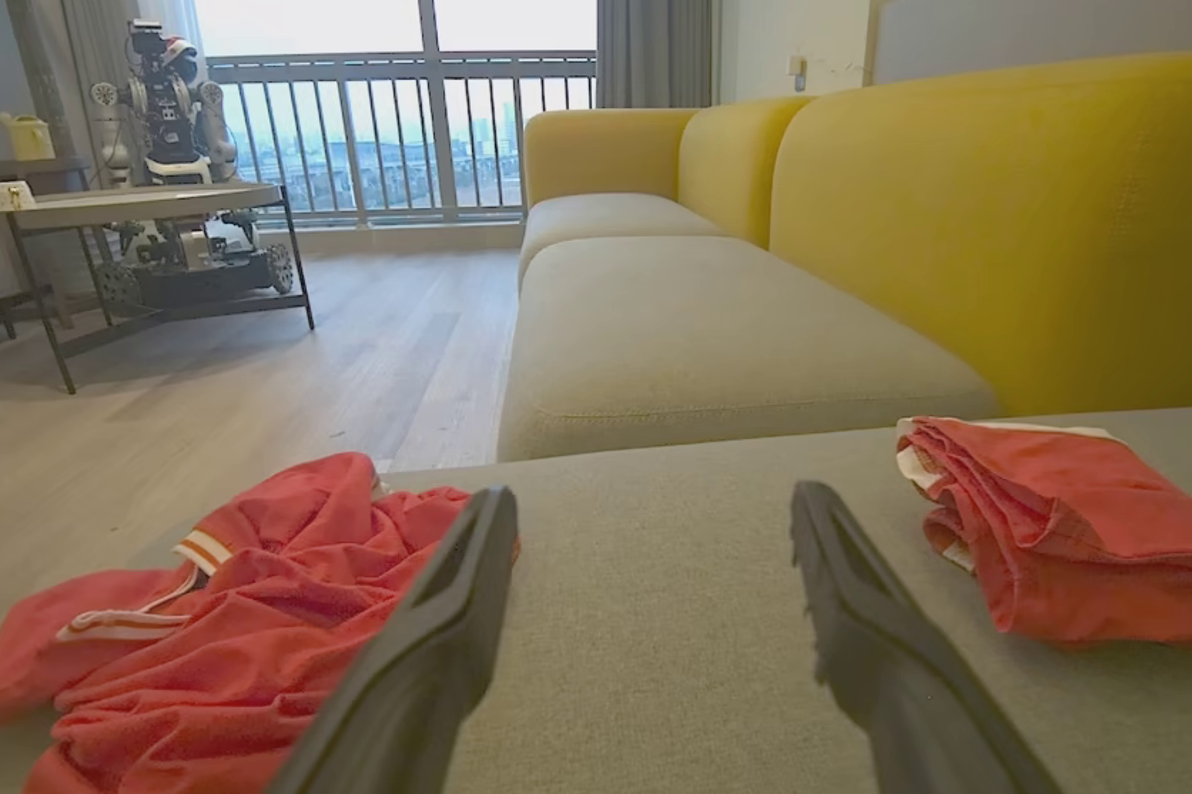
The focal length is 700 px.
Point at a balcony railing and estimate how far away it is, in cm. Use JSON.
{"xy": [379, 131], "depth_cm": 374.5}
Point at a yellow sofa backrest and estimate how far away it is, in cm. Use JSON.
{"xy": [1082, 213], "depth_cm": 71.7}
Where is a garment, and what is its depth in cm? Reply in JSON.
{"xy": [183, 659], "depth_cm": 26.6}
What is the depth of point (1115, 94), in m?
0.694
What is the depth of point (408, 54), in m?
3.620
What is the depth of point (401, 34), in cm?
359.9
